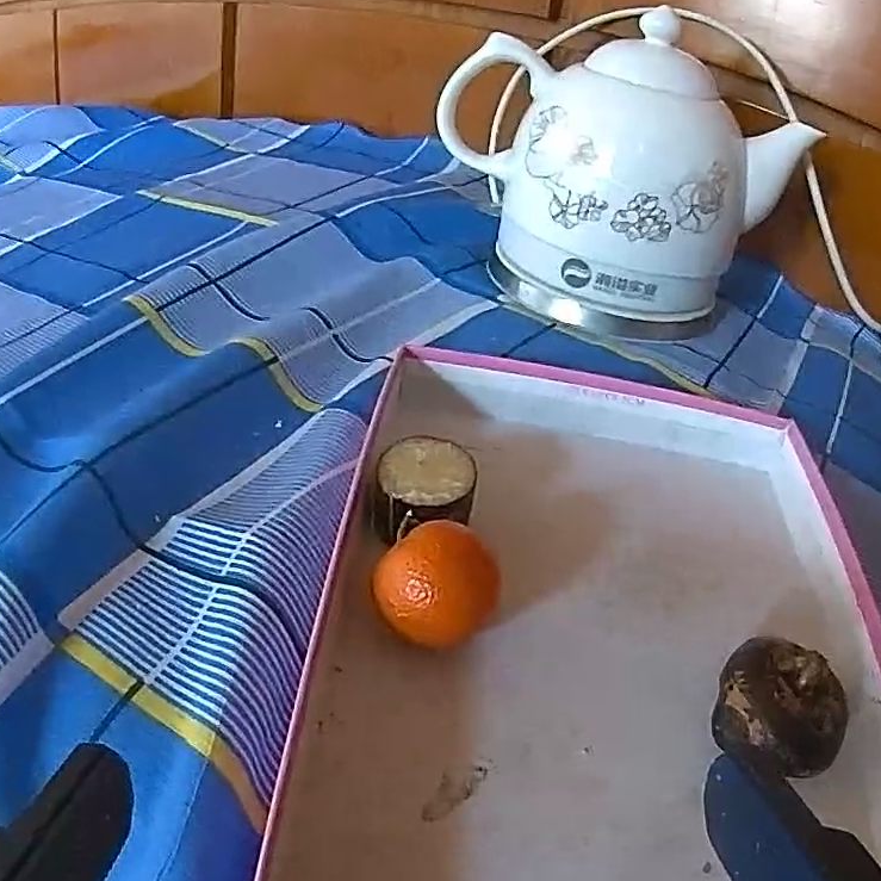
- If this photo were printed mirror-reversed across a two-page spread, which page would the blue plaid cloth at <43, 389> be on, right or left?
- Right
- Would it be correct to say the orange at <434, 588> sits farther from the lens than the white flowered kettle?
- No
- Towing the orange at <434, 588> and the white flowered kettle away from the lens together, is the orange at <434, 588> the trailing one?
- Yes
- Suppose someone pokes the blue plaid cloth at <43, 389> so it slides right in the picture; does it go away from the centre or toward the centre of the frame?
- Toward the centre
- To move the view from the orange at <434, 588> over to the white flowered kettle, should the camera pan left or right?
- Right
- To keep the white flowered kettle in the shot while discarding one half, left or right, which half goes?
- Left
